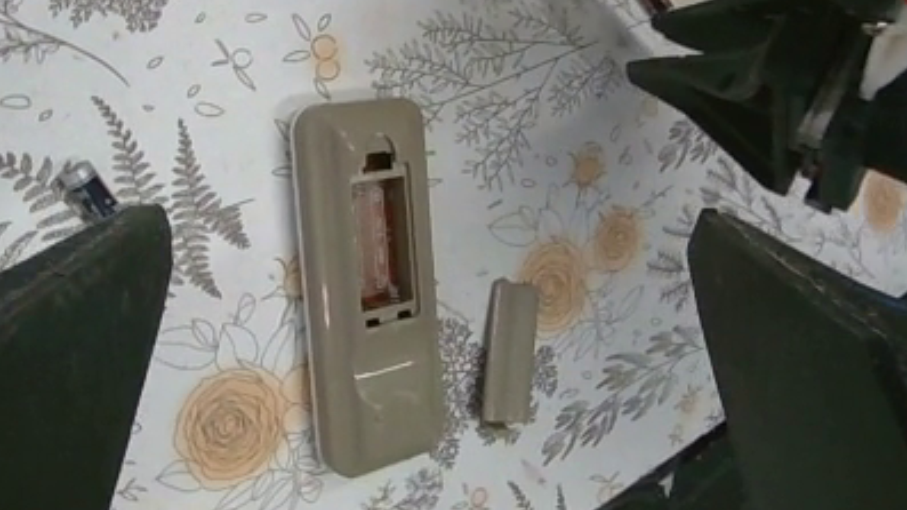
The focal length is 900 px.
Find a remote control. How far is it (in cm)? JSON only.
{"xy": [359, 282], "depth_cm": 30.8}
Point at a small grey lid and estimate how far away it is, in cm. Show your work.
Pixel: (508, 351)
Edge pixels: (502, 425), (515, 282)
Size in pixels = √((515 − 502)² + (425 − 282)²) = 144 px
True size ≈ 5.7 cm
Distance = focal length × true size / size in pixels = 900 × 5.7 / 144 = 35.6 cm
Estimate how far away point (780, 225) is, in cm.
47.3
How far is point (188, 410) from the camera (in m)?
0.296
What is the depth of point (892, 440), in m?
0.084
